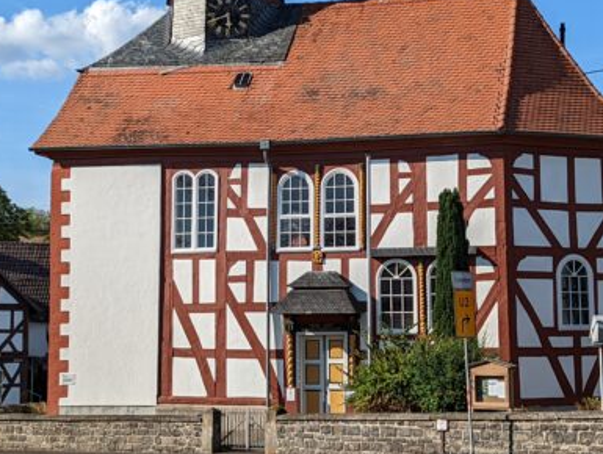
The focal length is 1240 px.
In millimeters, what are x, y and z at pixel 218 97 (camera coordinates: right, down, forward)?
(-2130, -3315, 31605)

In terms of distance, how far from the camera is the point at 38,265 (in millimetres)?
54311

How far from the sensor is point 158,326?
1197 inches

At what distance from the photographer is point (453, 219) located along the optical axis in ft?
91.1

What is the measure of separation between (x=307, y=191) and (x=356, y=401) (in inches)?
264

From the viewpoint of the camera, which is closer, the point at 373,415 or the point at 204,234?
the point at 373,415

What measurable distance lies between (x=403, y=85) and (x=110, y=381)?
10264mm

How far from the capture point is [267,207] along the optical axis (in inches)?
1187

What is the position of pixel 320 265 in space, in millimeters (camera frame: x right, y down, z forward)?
(450, 917, 29640)

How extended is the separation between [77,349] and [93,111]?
20.2 ft

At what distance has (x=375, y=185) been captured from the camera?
29.5m

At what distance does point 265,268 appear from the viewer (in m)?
29.9

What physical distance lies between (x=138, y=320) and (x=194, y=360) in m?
1.76

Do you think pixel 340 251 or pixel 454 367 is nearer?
pixel 454 367

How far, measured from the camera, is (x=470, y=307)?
21.8 meters

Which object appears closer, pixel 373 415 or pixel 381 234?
pixel 373 415

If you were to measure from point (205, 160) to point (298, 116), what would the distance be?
2538 mm

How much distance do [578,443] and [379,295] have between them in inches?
352

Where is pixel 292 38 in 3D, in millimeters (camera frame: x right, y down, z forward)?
(-252, -5073, 33074)

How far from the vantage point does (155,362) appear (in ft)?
99.5

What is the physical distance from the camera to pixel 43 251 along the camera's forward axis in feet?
182
